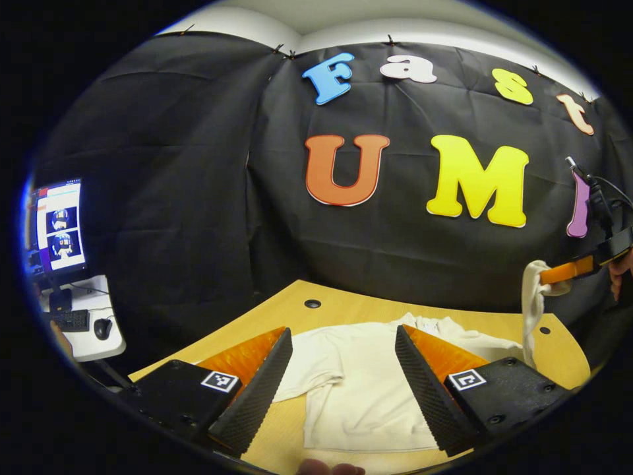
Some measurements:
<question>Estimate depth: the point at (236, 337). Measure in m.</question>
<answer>~0.42 metres</answer>
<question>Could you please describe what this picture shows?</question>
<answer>A wide-angle view shows two black and orange gripper jaws over a cream garment on a wooden table, with another gripper holding part of the fabric at the right and colourful letters on a black curtain behind.</answer>
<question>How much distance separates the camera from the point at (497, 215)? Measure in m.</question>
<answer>~0.46 metres</answer>
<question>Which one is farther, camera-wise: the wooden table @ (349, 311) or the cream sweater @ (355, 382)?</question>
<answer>The wooden table</answer>
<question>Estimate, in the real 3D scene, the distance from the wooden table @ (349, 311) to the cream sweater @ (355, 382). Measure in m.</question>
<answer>~0.30 metres</answer>
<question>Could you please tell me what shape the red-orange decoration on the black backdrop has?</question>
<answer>It is shaped like a capital letter U.</answer>
